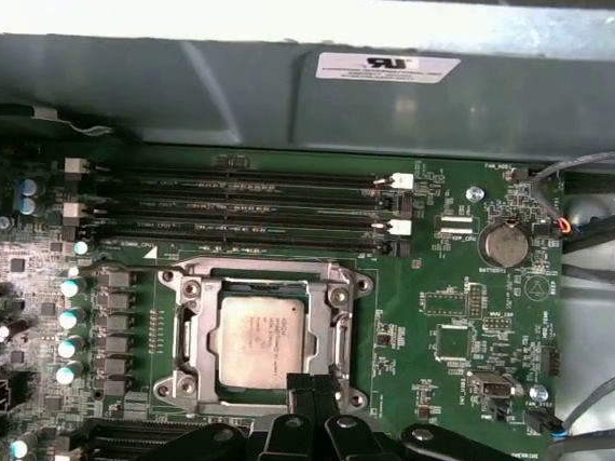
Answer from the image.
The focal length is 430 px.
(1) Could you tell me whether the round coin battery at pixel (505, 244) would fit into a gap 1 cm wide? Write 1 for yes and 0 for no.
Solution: 0
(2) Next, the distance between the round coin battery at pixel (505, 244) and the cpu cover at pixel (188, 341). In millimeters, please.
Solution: 156
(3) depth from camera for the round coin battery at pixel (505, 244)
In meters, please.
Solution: 0.199
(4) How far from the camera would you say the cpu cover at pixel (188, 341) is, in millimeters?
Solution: 201
